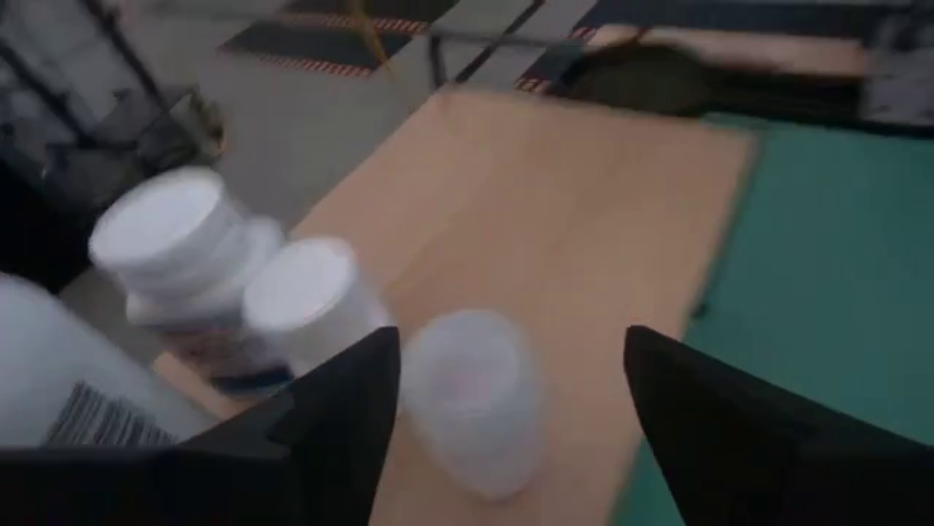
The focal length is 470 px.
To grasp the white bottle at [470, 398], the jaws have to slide left.
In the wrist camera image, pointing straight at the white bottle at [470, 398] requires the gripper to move down.
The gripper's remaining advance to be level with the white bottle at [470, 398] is 0.007 meters.
